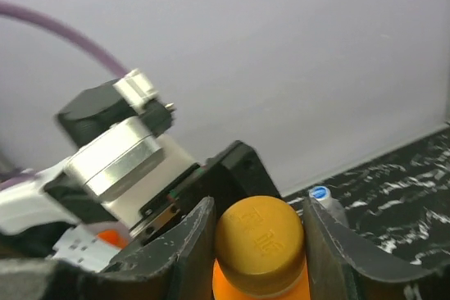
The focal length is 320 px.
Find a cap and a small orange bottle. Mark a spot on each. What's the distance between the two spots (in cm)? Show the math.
Cap: pixel (259, 233), depth ~ 12.7 cm
Small orange bottle: pixel (261, 288), depth ~ 12.3 cm
Gap across the image ~ 2.0 cm
Depth gap = 12.7 - 12.3 = 0.4 cm
Total distance = sqrt(gap across the image**2 + depth gap**2) = sqrt(2.0**2 + 0.4**2) = 2.0 cm
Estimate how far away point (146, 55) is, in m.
0.594
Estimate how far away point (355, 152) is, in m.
0.879
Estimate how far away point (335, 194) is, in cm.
77.0
